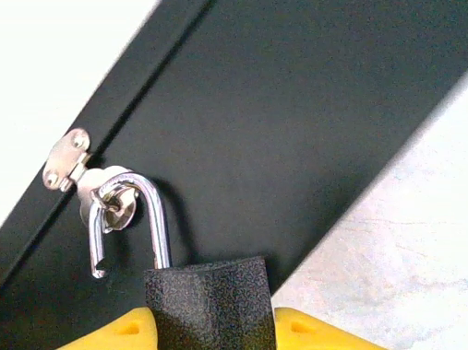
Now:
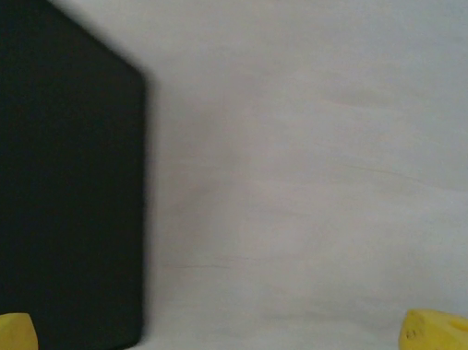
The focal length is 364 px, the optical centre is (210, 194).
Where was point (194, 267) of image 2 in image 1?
hidden
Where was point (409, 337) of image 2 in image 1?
on the gripper
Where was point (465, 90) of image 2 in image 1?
out of view
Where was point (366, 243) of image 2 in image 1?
out of view
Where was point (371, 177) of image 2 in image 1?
out of view
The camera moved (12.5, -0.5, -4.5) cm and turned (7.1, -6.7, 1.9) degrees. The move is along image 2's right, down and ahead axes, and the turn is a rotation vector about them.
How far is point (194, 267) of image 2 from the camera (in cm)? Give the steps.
Match in image 1: hidden, so can't triangulate
Depth by eye ≈ 29.0 cm
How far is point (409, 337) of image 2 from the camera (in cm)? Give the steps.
Match in image 1: it moves with the camera, so can't triangulate
Depth by eye ≈ 9.0 cm
